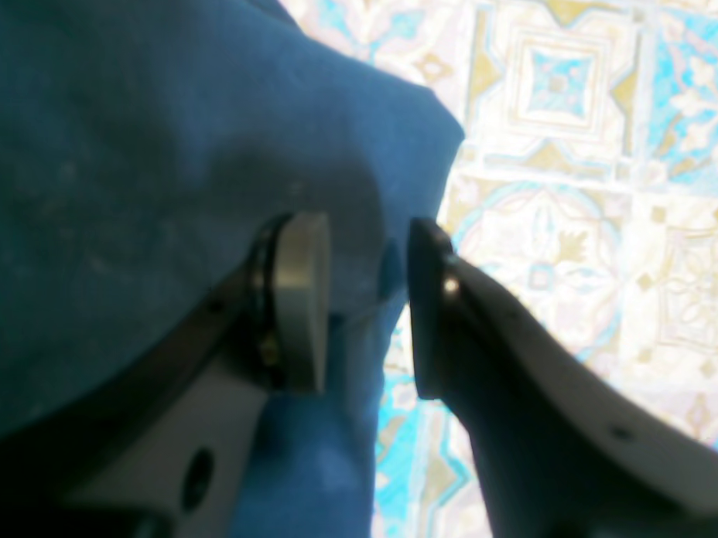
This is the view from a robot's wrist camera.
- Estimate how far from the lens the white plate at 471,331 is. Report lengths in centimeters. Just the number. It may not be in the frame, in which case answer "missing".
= missing
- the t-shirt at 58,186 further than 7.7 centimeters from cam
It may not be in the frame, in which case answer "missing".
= Yes
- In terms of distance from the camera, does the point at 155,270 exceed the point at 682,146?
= No
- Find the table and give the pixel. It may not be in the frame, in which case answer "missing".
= 638,225
